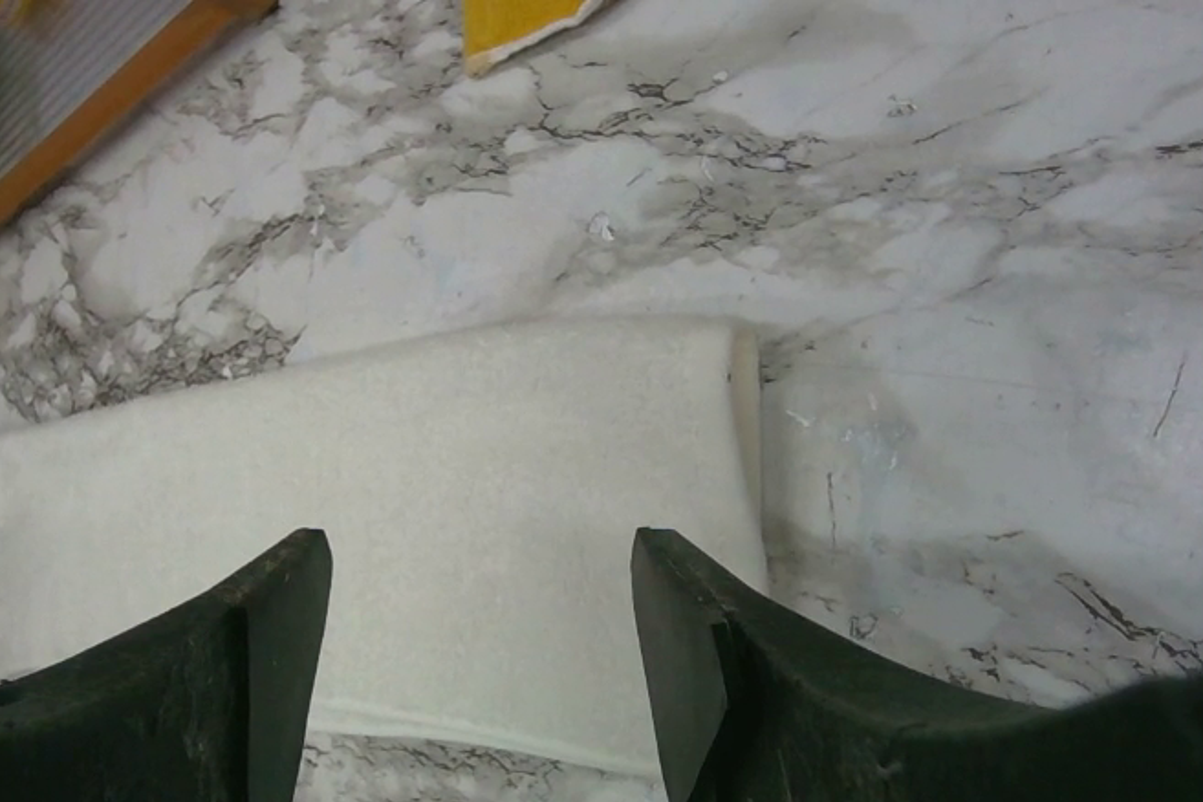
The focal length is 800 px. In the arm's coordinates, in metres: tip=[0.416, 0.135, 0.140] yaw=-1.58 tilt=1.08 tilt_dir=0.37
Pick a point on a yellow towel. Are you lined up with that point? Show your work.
Yellow towel: at (487, 46)
Spot straight below the gripper: (714, 527)
Offset right in the image ~ -0.078 m
Offset up in the image ~ 0.178 m
Image right, in the arm's axes = (cos(yaw), sin(yaw)) = (cos(-1.58), sin(-1.58)) = (-0.009, -1.000)
Image up, in the arm's axes = (-sin(yaw), cos(yaw)) = (1.000, -0.009)
Move = offset right * image right + offset up * image up = -0.078 * (-0.009, -1.000) + 0.178 * (1.000, -0.009) = (0.179, 0.076) m
Goal = tip + move = (0.416, 0.135) + (0.179, 0.076) = (0.595, 0.211) m
Distance to move = sqrt(0.179**2 + 0.076**2) = 0.194 m
Lined up (within 0.02 m)? 0.194 >= 0.02, so no
